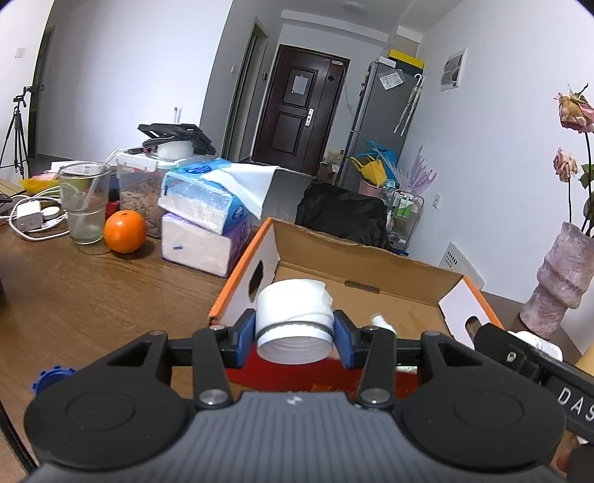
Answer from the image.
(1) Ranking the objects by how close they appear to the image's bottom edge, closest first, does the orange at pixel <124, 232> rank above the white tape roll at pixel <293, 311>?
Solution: no
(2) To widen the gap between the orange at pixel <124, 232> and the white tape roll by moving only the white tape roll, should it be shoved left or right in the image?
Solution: right
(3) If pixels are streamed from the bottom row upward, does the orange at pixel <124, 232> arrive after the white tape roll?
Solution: yes
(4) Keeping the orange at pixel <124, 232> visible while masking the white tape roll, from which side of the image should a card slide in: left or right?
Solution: right
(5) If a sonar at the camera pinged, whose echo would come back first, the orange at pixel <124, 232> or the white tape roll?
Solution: the white tape roll
